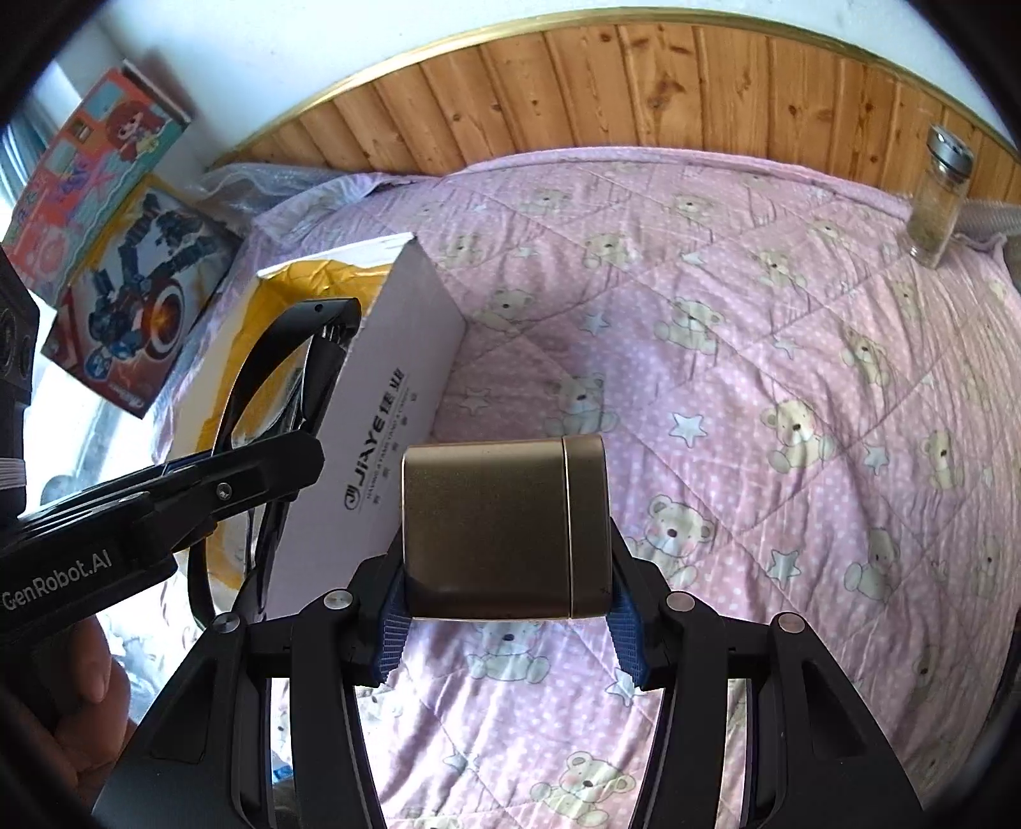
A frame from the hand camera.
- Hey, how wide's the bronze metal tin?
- Around 2 inches.
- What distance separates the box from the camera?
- Around 11 inches.
